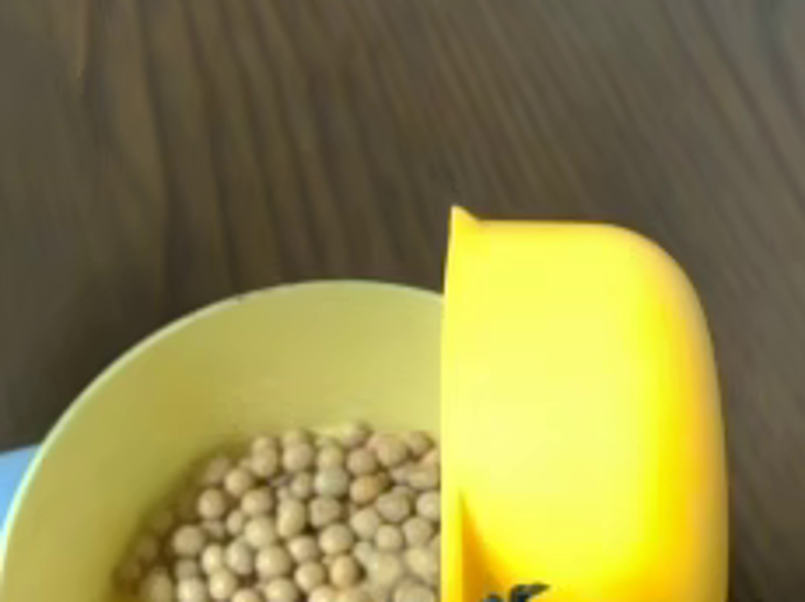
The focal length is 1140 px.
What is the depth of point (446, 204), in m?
0.34
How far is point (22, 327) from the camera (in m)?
0.31
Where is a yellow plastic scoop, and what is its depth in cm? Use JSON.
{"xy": [586, 495], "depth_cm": 11.7}
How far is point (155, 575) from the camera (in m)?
0.23
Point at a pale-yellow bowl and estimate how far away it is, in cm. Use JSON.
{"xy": [306, 355], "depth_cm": 23.5}
